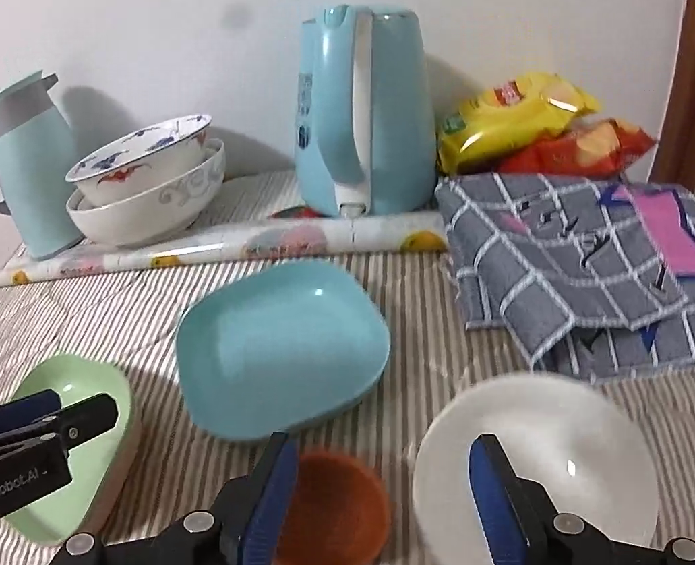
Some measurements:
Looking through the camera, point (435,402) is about 257 millimetres away.
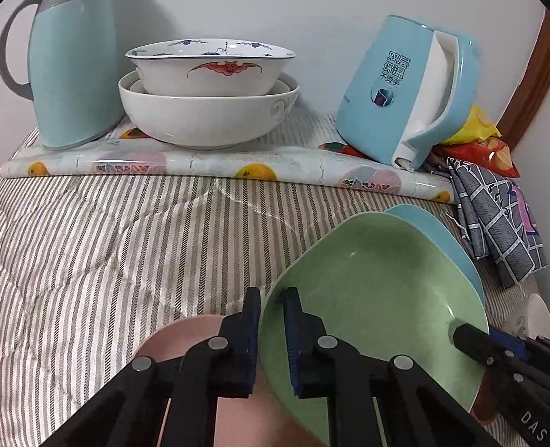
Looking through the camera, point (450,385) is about 105 millimetres away.
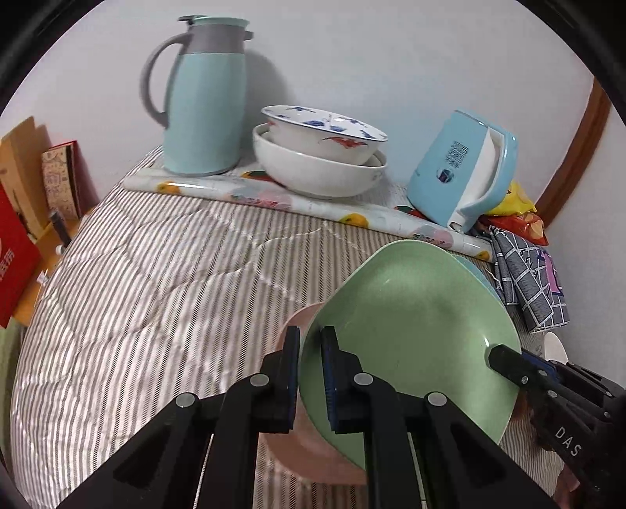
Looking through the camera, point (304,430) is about 131 millimetres away.
